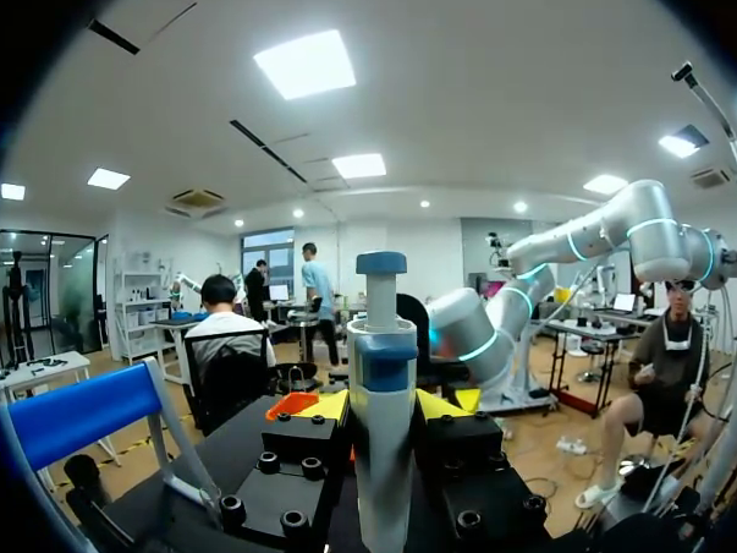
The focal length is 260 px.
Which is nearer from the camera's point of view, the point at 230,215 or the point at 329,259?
the point at 230,215

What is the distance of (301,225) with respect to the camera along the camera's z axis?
5.733 metres

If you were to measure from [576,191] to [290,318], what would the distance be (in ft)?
15.543

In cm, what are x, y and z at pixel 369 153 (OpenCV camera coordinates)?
(0.2, -145.8, 283.3)

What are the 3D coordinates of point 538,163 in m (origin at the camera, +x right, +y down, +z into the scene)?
(2.161, -1.518, 2.604)

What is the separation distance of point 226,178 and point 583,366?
5.498 m

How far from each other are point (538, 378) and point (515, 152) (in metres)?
2.710

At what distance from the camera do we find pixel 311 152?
269.8 centimetres

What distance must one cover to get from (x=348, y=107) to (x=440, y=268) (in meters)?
3.956

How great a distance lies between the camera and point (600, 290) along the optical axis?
3296 mm

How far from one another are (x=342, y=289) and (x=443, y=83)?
4440 millimetres

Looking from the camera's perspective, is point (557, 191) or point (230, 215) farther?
point (230, 215)

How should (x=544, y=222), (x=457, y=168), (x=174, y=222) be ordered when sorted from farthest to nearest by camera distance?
(x=544, y=222)
(x=174, y=222)
(x=457, y=168)

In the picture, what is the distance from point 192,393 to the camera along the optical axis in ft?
3.211

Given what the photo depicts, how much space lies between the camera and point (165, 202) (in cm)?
317.9

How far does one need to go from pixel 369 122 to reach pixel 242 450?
8.453ft

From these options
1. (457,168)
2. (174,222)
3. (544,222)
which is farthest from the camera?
(544,222)

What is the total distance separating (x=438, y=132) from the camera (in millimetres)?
2319

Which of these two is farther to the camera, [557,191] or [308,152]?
[557,191]

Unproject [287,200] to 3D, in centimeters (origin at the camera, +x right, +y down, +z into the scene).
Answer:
(-134.5, -128.5, 406.3)

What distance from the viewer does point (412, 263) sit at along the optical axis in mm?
5319

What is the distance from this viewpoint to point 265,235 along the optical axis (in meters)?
5.950

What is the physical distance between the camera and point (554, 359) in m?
1.898
